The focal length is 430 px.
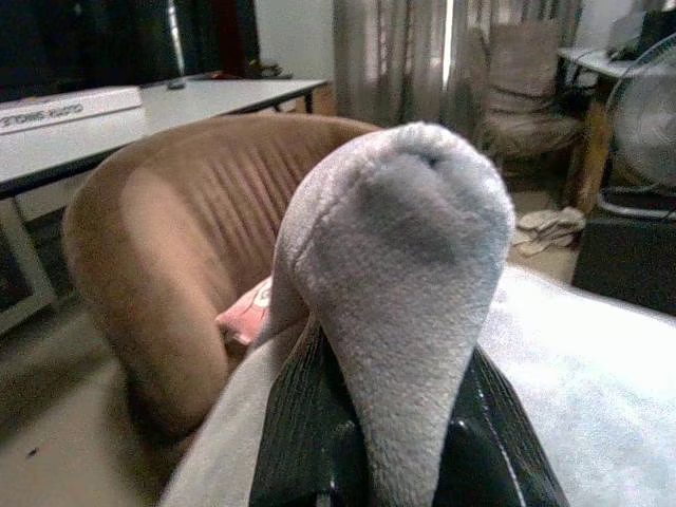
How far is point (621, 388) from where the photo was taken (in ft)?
0.35

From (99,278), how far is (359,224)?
2.107ft

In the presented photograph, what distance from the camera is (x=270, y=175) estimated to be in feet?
3.19

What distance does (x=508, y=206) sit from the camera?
0.202 ft

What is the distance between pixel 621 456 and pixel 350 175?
9.1 cm

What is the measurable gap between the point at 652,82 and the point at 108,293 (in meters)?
1.51

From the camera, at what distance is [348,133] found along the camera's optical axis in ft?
3.50

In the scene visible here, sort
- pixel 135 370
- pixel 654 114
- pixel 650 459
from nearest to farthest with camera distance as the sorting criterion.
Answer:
1. pixel 650 459
2. pixel 135 370
3. pixel 654 114

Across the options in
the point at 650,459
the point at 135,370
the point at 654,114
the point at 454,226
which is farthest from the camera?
the point at 654,114

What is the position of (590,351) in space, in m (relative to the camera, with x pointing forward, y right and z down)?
(0.117, 0.068, 0.026)

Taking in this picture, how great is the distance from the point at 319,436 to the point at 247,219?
35.20 inches

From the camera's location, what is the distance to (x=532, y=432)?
0.202 feet

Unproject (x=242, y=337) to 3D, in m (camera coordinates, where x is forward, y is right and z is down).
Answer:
(0.729, -0.164, 0.139)

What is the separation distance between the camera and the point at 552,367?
0.363ft

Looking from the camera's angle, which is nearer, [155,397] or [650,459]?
[650,459]

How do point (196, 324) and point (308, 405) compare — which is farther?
point (196, 324)

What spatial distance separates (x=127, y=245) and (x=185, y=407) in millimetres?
251

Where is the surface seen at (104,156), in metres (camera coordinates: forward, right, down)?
(0.839, -0.459, -0.191)

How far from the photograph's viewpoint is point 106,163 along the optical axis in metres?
0.80

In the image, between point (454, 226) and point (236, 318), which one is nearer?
point (454, 226)

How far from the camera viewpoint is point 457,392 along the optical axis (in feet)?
0.20

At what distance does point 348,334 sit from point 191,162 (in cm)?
88.6

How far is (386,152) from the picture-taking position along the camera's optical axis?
6.0cm
